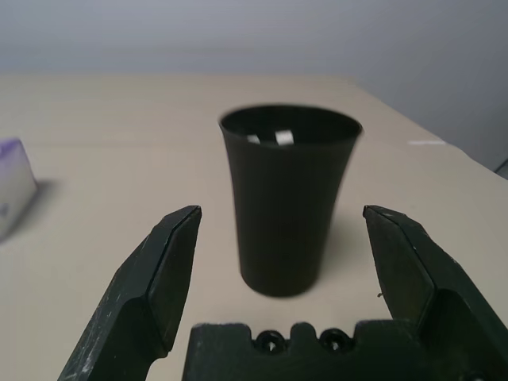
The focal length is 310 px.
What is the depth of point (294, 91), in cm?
79.8
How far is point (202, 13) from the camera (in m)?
0.982
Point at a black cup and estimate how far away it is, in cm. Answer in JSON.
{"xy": [287, 198], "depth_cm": 17.5}
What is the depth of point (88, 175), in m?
0.373
